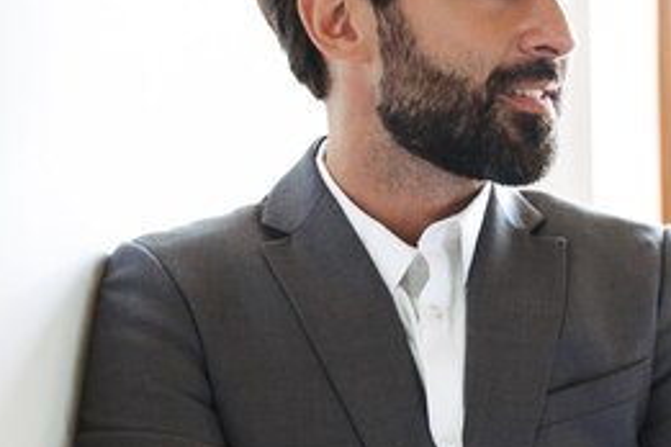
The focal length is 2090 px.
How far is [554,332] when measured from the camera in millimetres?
1877

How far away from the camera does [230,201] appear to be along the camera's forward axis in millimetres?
2258

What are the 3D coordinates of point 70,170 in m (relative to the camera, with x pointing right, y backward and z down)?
(-0.22, -1.77, -0.04)

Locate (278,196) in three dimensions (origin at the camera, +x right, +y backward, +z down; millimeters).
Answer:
(-53, -1977, -25)

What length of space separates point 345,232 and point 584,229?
25 centimetres

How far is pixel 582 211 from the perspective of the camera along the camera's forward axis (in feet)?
6.69

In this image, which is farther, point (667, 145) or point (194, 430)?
point (667, 145)

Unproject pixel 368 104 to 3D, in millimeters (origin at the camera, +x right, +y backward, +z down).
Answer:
(31, -1958, -112)

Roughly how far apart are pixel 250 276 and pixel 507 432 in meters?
0.27

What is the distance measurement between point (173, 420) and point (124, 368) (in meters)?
0.07

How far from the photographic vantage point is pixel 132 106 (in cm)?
192

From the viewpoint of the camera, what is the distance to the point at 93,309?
6.05 ft

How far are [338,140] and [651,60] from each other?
4.89 ft

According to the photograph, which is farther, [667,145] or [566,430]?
[667,145]

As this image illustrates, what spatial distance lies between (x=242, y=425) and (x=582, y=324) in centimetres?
33

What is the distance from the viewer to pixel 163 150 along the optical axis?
6.65 ft

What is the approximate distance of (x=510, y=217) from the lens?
1.99 metres

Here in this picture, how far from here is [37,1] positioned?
1.69 m

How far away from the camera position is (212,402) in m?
1.82

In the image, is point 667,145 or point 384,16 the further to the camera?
point 667,145

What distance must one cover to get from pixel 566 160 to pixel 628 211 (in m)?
0.23
